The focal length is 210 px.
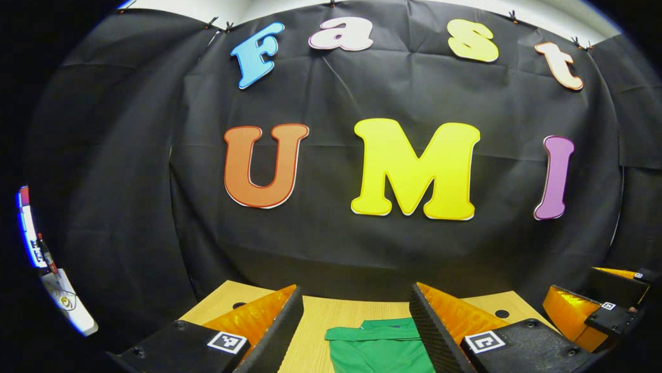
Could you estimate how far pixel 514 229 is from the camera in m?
0.414

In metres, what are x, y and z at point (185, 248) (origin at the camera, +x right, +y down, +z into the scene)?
(-0.518, 0.223, 0.549)

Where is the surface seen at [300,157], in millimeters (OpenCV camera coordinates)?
(-74, -81, 487)

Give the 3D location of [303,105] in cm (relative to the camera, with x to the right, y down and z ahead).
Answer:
(-7.5, -23.2, 48.1)

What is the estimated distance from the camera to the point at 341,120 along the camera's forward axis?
0.466 metres

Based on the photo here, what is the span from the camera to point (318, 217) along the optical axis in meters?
0.490

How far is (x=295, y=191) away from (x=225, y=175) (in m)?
0.216

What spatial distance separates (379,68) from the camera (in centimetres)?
43.7

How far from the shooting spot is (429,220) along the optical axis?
448 mm

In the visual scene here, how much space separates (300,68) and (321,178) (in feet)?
1.173

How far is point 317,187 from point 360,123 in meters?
0.199

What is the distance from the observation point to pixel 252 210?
513 mm

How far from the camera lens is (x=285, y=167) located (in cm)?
49.5

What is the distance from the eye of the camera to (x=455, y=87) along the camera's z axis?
0.413 meters

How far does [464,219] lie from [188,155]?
2.726ft

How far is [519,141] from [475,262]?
43.8cm

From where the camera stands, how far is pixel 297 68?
476mm

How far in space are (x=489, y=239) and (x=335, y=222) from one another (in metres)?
0.440
